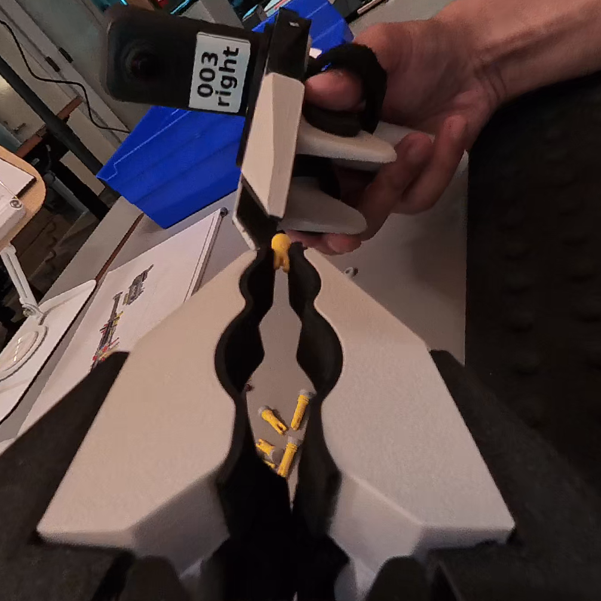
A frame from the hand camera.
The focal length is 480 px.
Question: Distance of point (393, 294) from the lens?
Answer: 0.287 m

Question: How far is point (457, 517) to point (393, 294)?
Answer: 0.226 m

Question: point (590, 187) further than 0.34 m from cam
Answer: no

Question: I need to know which of point (455, 331) and point (457, 517) is farther from the camera.
Answer: point (455, 331)

Question: How far back is point (35, 144) relative to point (465, 420), as seen by the camera?
Answer: 1.923 m

Question: What's the depth to point (340, 493)?
Answer: 0.070 m

Question: what's the real distance point (590, 187) to point (35, 144)
Answer: 2.254 m

Question: How far is point (340, 493) away from point (455, 331)?
Answer: 0.187 m

